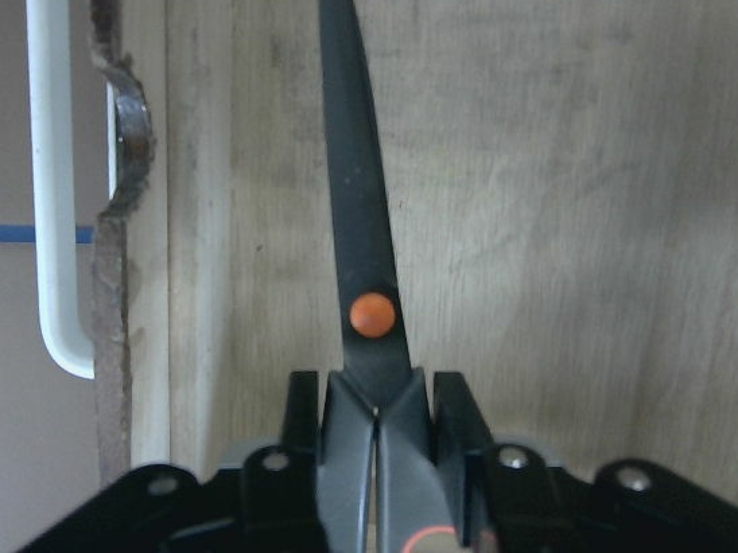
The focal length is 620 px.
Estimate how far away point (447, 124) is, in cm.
21.3
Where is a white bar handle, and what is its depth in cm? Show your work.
Pixel: (46, 143)
Opposite edges: (32, 143), (72, 142)
Apparent size = √((72 - 32)² + (143 - 142)²) = 40 px
Real size ≈ 1.2 cm
Distance from the camera = focal length · real size / apparent size = 620 · 1.2 / 40 = 18.6 cm
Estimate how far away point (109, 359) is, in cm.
17.2
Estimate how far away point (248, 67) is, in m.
0.22
